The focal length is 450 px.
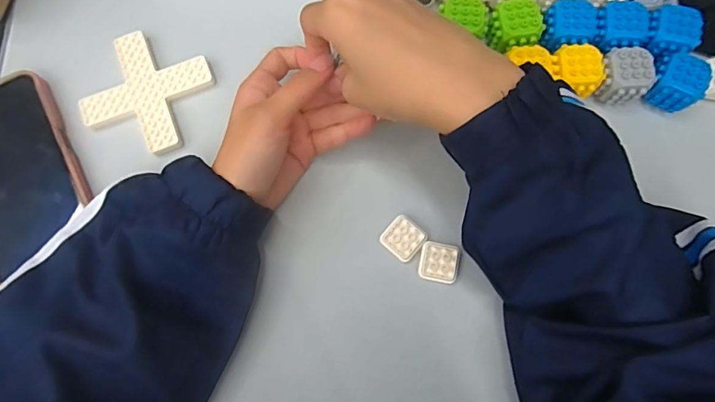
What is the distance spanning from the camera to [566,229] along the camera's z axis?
0.221 meters

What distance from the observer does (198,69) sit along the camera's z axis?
1.192 ft

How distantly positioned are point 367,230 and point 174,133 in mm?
168

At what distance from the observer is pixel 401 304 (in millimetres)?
328

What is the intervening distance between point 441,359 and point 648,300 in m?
0.143

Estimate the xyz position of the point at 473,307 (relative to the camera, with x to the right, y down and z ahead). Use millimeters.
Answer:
(84, 77, 322)

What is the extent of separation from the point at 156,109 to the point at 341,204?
0.542 feet

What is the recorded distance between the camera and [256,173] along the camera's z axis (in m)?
0.291

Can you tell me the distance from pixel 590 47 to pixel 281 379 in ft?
1.083

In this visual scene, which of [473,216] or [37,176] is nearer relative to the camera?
[473,216]

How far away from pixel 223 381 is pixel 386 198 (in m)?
0.177

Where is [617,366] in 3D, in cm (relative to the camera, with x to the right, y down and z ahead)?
(14.0, 8.9, 23.8)

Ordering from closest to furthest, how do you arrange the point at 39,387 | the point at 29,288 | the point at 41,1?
the point at 39,387 < the point at 29,288 < the point at 41,1

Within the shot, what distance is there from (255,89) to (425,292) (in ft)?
0.615

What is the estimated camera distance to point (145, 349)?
0.276 m

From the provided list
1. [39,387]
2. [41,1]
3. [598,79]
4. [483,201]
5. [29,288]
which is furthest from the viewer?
[41,1]

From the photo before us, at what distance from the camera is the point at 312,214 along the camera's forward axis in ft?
1.122

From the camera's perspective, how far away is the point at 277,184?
323 millimetres

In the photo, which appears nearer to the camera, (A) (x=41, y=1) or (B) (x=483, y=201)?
(B) (x=483, y=201)

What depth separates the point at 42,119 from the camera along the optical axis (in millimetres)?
354

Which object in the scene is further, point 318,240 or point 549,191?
point 318,240

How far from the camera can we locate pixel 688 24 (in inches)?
12.84

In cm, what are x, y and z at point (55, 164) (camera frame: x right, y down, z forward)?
(-23.2, -2.8, 35.0)
